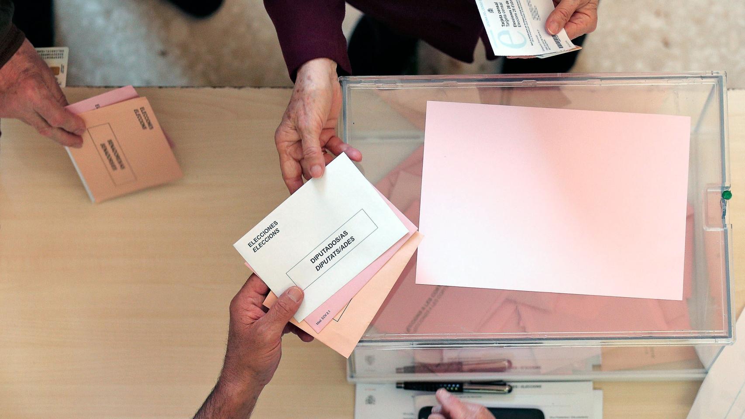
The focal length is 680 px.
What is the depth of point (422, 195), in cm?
76.5
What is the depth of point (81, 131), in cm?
90.5
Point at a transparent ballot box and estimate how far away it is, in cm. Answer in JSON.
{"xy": [544, 315], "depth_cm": 75.4}
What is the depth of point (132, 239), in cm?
91.0
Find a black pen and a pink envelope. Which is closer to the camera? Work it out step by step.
Black pen: at (457, 387), depth ≈ 85.2 cm
Pink envelope: at (357, 280), depth ≈ 72.7 cm
Comparison: 72.7 < 85.2
Closer: pink envelope
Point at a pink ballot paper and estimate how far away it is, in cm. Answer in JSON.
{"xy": [554, 199], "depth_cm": 75.8}
